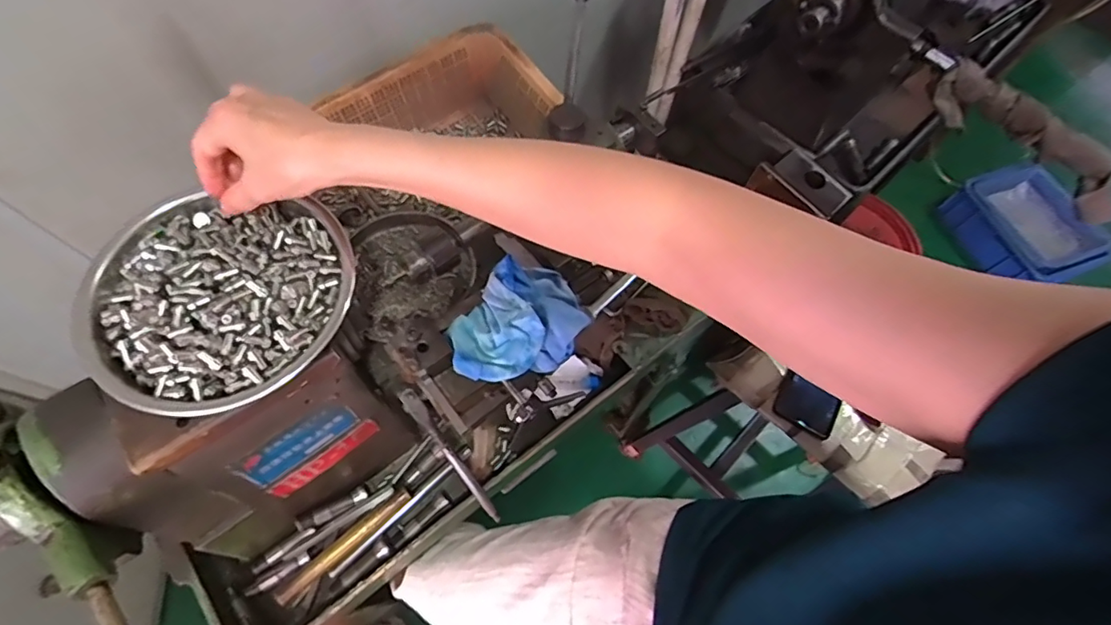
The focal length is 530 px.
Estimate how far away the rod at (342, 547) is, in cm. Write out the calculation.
Edges: (278, 603), (406, 490)
Real span ≈ 18.5 cm
Apparent span = sqrt((406 - 278)^2 + (603 - 490)^2) = 171 px
Depth = focal length * real span / apparent span = 530 * 18.5 / 171 = 57.3 cm
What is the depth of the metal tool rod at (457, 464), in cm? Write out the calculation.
Edges: (404, 389), (496, 522)
Real span ≈ 17.2 cm
Apparent span = sqrt((496 - 404)^2 + (522 - 389)^2) = 162 px
Depth = focal length * real span / apparent span = 530 * 17.2 / 162 = 56.3 cm
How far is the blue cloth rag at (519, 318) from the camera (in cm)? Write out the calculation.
Edges: (557, 271), (475, 380)
Real span ≈ 12.3 cm
Apparent span = sqrt((557 - 475)^2 + (380 - 271)^2) = 136 px
Depth = focal length * real span / apparent span = 530 * 12.3 / 136 = 47.9 cm
